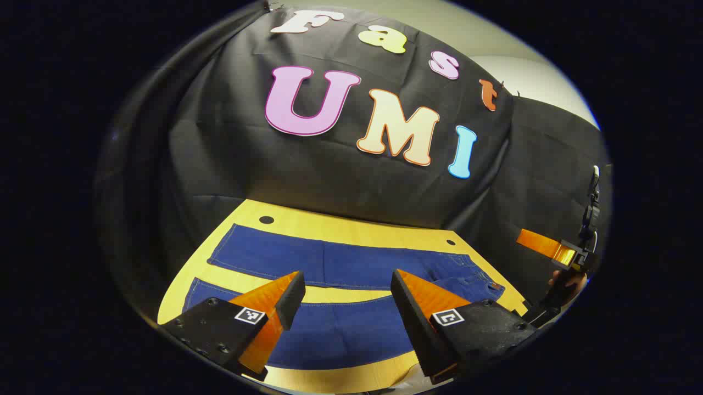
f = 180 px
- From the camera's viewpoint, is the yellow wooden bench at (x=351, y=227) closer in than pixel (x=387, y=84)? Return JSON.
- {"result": false}
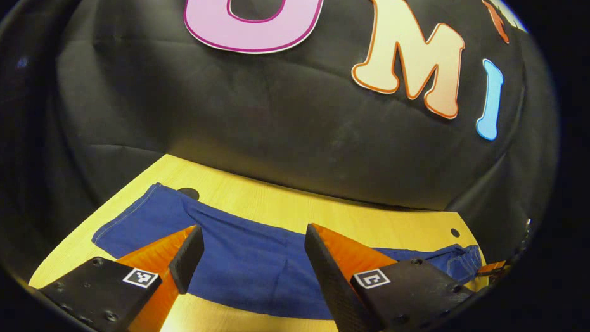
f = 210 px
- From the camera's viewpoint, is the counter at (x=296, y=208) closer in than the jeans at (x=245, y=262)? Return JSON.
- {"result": false}
